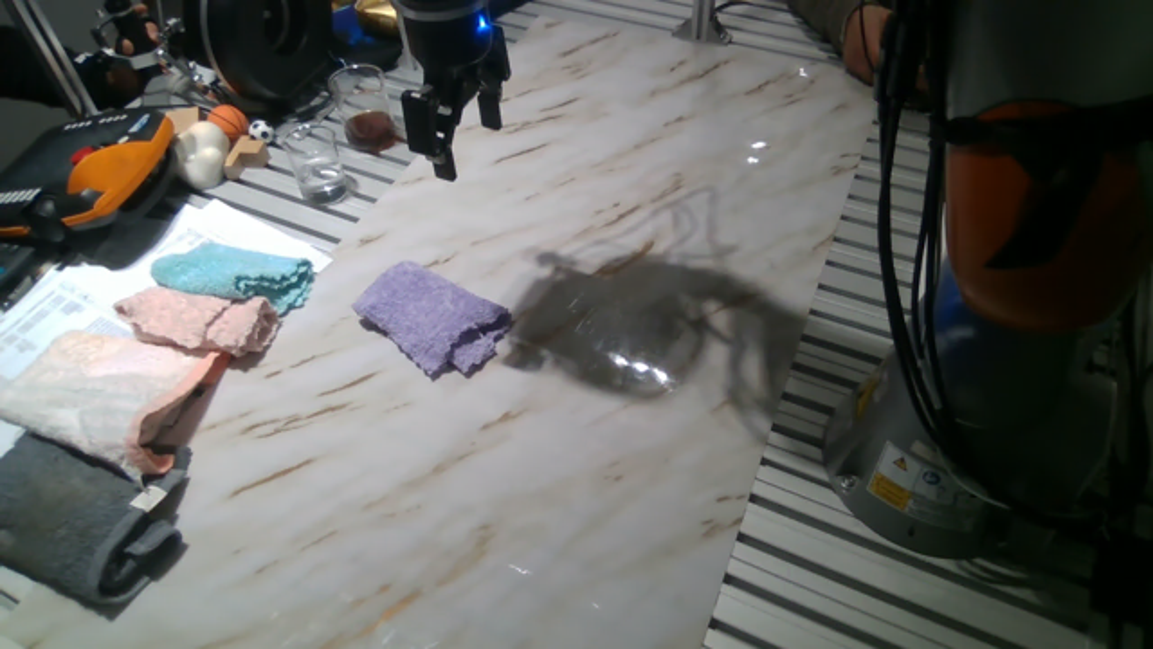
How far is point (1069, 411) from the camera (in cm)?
66.1
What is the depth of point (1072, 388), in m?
0.655
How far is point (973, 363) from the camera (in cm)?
66.2
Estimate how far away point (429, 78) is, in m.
0.741
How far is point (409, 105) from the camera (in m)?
0.731
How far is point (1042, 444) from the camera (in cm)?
67.0
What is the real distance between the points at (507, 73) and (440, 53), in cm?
12.7
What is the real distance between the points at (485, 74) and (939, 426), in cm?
51.2
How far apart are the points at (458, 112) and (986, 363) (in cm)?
50.2
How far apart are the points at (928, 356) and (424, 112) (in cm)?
47.6
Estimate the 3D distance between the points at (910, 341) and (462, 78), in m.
0.458
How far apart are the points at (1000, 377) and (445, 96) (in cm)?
52.5
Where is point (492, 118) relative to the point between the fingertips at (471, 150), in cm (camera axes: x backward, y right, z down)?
-1.2, 2.1, -3.6
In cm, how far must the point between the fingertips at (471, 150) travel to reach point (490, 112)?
4.5
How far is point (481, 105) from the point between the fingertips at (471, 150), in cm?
4.9
